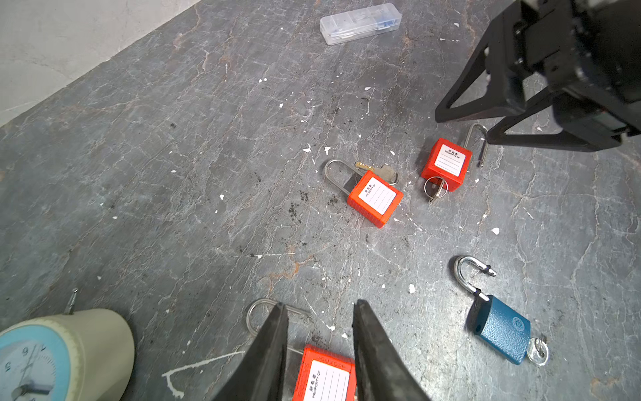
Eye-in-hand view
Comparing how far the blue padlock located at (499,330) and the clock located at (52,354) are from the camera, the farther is the blue padlock.
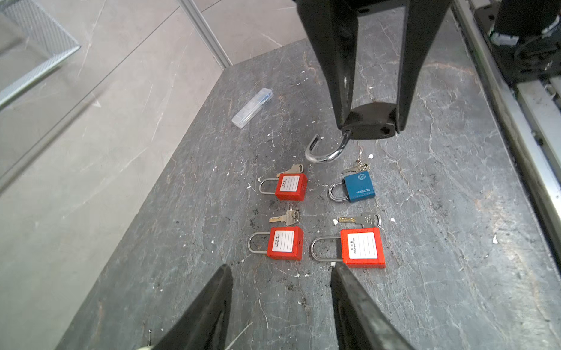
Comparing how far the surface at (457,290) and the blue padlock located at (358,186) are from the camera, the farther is the blue padlock located at (358,186).
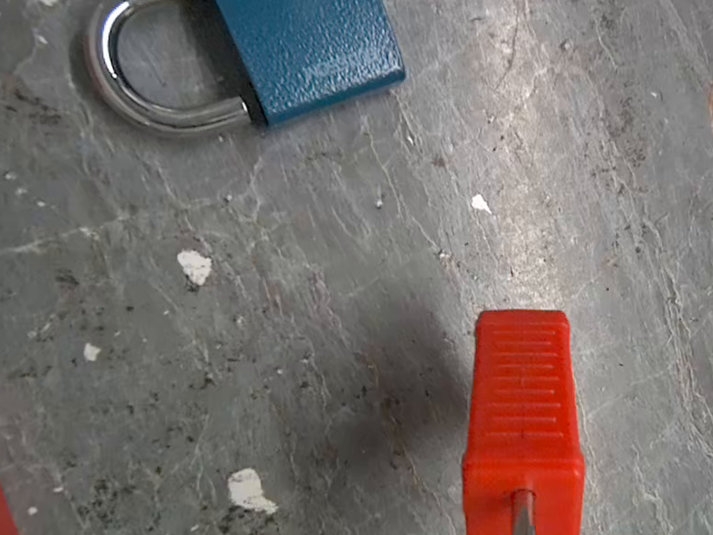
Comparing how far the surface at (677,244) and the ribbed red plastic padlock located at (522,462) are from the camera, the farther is the surface at (677,244).
